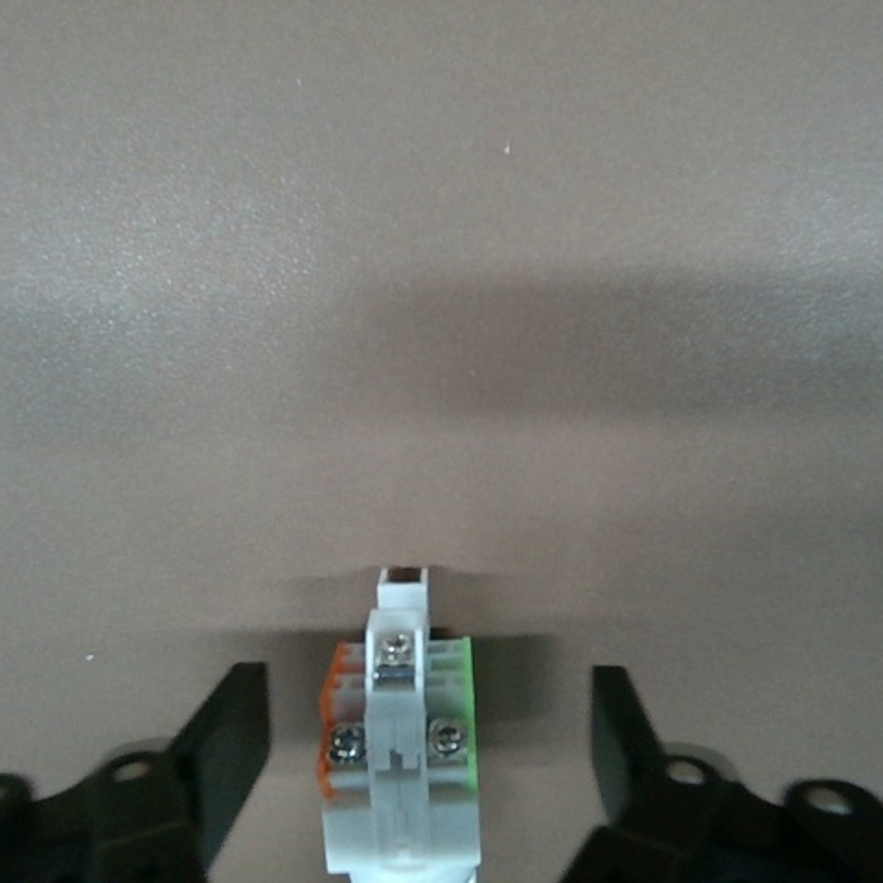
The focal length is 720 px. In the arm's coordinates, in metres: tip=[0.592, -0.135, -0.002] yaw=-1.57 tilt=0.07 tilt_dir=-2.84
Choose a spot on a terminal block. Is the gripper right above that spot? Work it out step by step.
Terminal block: pixel (396, 764)
Going straight down, the gripper lands at: (428, 719)
Error right in the image ≈ -0.004 m
Error up in the image ≈ 0.009 m, after correcting for the viewing angle (in raw pixels, the point is below the landing spot)
Image right, in the arm's axes = (cos(yaw), sin(yaw)) = (cos(-1.57), sin(-1.57)) = (0.001, -1.000)
Image up, in the arm's axes = (-sin(yaw), cos(yaw)) = (1.000, 0.001)
Move = error right × image right + error up × image up = -0.004 × (0.001, -1.000) + 0.009 × (1.000, 0.001) = (0.009, 0.004) m
Target = tip + move = (0.592, -0.135) + (0.009, 0.004) = (0.601, -0.131) m
Length of the move = √(0.009² + 0.004²) = 0.010 m
Lined up (within 0.02 m)? 0.010 < 0.02, so yes
